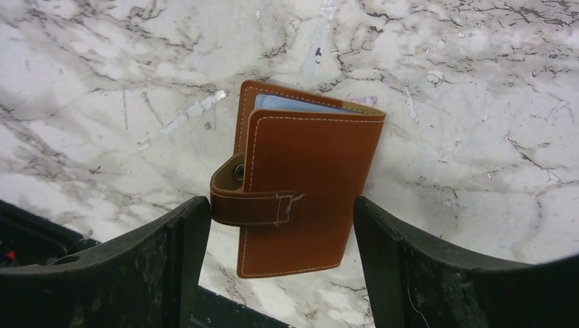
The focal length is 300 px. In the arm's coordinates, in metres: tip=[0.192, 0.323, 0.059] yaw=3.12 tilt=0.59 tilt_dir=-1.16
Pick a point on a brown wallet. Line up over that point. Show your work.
Brown wallet: at (288, 184)
Where the gripper would land: (281, 203)
Offset right in the picture: about 0.003 m
Offset up in the picture: about 0.008 m
Picture right, in the arm's axes = (cos(yaw), sin(yaw)) = (cos(3.12), sin(3.12)) = (-1.000, 0.022)
Picture up, in the arm's axes = (-sin(yaw), cos(yaw)) = (-0.022, -1.000)
Move = offset right * picture right + offset up * picture up = 0.003 * (-1.000, 0.022) + 0.008 * (-0.022, -1.000) = (-0.003, -0.008) m
Goal = tip + move = (0.192, 0.323) + (-0.003, -0.008) = (0.189, 0.315) m
Distance to move = sqrt((-0.003)^2 + (-0.008)^2) = 0.009 m
Lined up already (within 0.02 m)? 0.009 < 0.02, so yes
